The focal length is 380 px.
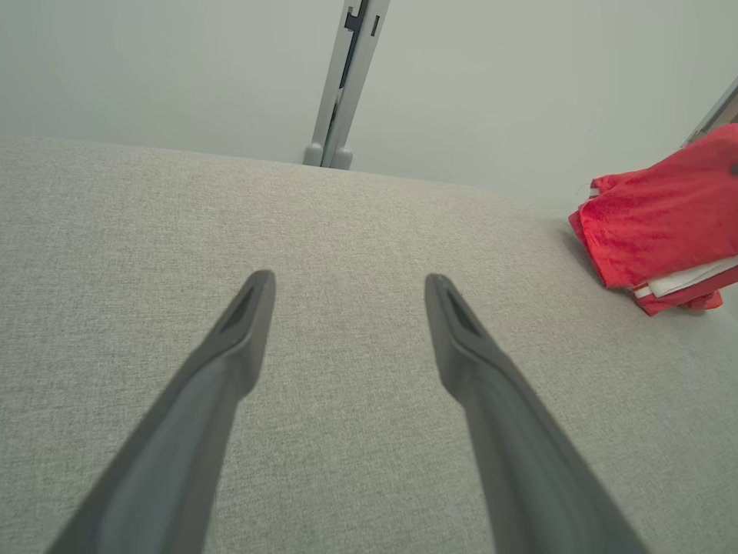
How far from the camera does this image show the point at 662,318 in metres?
0.442

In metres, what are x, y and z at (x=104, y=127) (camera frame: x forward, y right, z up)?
(0.635, -0.486, 0.276)

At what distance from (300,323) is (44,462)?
0.152 m

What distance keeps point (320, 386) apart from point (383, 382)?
0.044 metres

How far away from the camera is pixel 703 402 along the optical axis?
364 millimetres

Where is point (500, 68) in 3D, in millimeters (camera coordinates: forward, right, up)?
(812, 282, 449)

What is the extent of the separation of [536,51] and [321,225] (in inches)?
29.63

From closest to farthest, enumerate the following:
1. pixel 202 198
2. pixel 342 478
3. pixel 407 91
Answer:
pixel 342 478 → pixel 202 198 → pixel 407 91

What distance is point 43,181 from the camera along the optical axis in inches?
10.86

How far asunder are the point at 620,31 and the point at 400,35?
1.686 ft

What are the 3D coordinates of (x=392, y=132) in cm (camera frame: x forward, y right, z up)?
(84.9, 5.3, 32.8)

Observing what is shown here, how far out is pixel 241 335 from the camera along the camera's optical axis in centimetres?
8.0

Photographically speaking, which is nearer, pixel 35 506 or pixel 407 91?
pixel 35 506

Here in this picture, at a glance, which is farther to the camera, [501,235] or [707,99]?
[707,99]

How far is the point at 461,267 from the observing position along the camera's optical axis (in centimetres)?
36.9

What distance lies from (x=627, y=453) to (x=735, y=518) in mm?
112

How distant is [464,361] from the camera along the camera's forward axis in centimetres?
8.1

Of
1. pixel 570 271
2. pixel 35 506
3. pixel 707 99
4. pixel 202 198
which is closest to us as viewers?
pixel 35 506

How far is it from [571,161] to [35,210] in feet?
3.834

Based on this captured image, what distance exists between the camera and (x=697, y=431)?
1.099 ft

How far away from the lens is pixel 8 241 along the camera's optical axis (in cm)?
22.4

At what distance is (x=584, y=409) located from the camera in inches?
11.69

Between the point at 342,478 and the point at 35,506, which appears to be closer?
the point at 35,506
